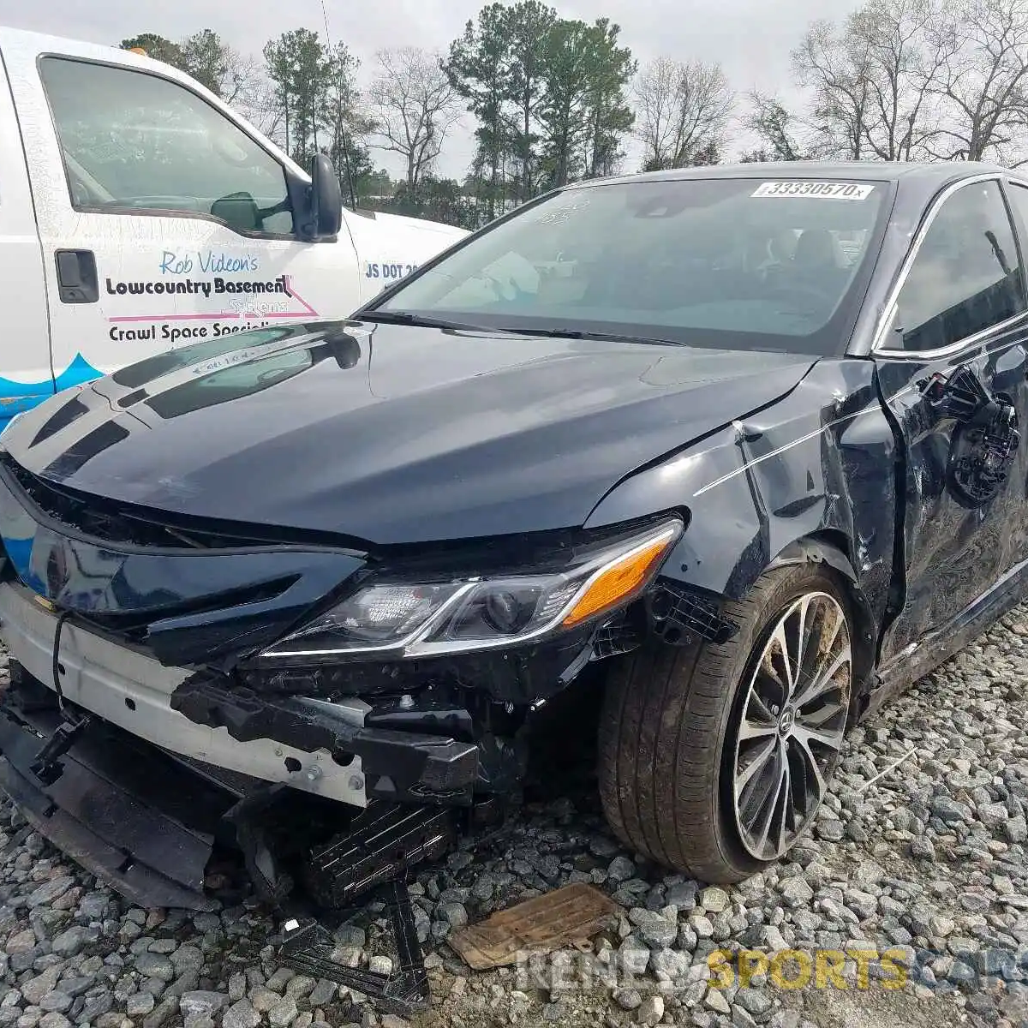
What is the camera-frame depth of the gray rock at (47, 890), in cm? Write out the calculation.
Edges: (27, 906), (73, 877)
Real size across the view ≈ 11.7 cm
Size in the image = √((73 - 27)² + (906 - 877)²) = 54 px
Focal length ≈ 1040 px
Depth = focal length · real size / size in the image = 1040 · 11.7 / 54 = 225.3 cm
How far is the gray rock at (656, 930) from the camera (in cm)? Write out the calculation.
Edges: (628, 917), (677, 917)
Real size across the view ≈ 10.2 cm
Size in the image = 677 - 628 = 49 px
Depth = focal length · real size / size in the image = 1040 · 10.2 / 49 = 216.5 cm
